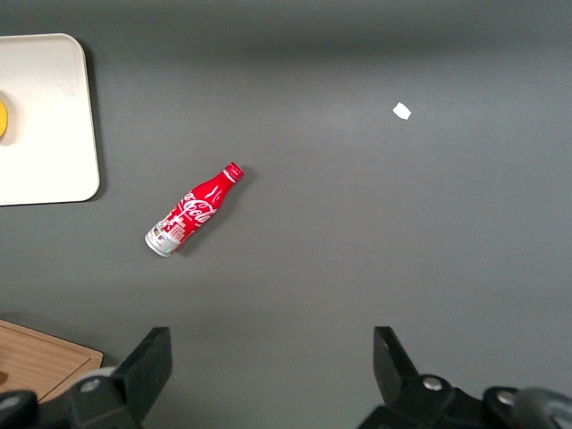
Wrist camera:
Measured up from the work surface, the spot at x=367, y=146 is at 0.000 m.
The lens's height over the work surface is 0.590 m.
